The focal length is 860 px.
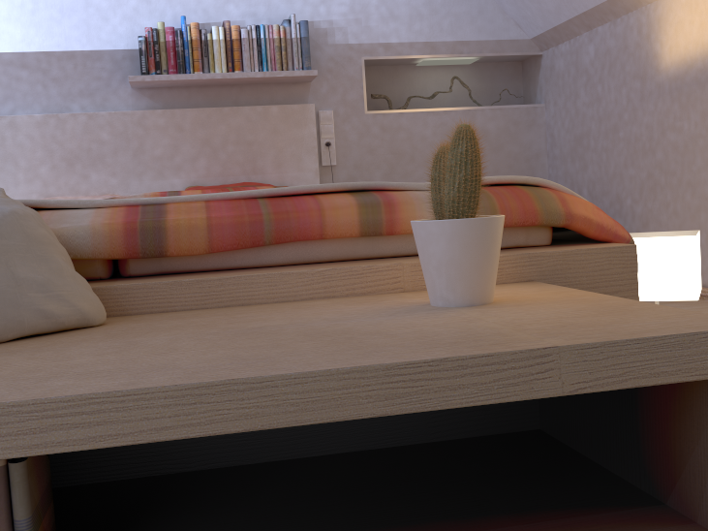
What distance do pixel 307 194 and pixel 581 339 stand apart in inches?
36.1

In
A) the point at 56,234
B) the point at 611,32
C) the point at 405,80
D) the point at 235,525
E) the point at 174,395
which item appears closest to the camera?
the point at 174,395

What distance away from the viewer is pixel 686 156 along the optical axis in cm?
348

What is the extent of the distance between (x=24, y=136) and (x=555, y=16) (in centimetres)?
269

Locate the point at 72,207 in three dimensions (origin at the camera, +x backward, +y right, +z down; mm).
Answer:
(-1635, -536, -110)

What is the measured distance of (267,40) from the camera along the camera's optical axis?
13.9 ft

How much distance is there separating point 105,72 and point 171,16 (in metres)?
0.44

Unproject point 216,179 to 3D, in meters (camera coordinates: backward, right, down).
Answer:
(-4.34, -0.69, -0.43)

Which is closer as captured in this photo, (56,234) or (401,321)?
(401,321)

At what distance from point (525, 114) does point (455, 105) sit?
436mm

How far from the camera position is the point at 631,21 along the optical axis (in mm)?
3809

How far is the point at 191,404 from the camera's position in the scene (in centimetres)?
83

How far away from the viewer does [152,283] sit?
1.45m

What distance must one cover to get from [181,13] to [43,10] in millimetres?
667

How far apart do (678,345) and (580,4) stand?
3477mm

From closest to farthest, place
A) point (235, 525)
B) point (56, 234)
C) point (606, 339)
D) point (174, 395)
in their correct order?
point (174, 395), point (606, 339), point (235, 525), point (56, 234)

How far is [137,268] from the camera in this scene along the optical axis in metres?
1.57

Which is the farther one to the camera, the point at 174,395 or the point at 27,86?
the point at 27,86

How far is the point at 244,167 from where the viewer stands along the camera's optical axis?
4363 mm

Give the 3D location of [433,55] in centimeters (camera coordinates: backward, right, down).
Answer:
(-463, 43, -113)

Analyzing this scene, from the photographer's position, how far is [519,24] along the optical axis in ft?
15.4

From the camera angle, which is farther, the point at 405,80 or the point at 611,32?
the point at 405,80

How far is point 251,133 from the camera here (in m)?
4.36
